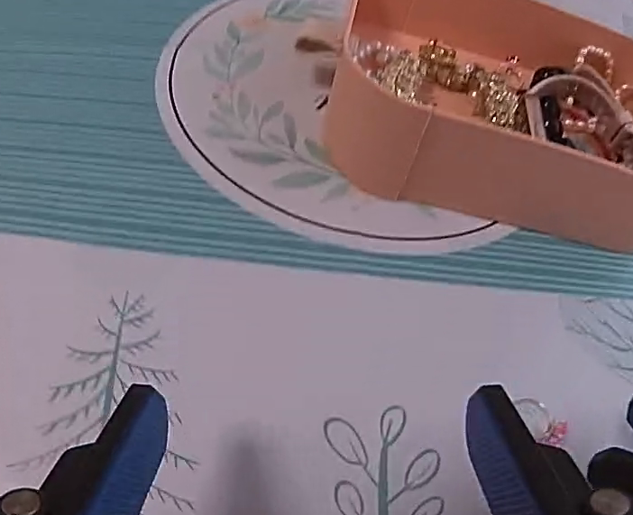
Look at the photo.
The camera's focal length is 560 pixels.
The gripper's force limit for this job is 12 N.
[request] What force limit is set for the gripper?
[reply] The gripper's force limit is 12 N.
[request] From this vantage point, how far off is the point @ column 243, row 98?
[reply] 240 mm
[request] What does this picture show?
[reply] A gripper's two dark jaws reach over a surface with teal stripes and plant drawings, where a pink open box holds jewelry and a small ring with a pink decoration lies near the right jaw.
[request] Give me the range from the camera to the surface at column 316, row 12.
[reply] 292 mm
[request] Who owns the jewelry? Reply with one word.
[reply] Unknown
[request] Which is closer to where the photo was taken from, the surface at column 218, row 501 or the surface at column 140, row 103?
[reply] The surface at column 218, row 501
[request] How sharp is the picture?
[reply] Somewhat soft and grainy
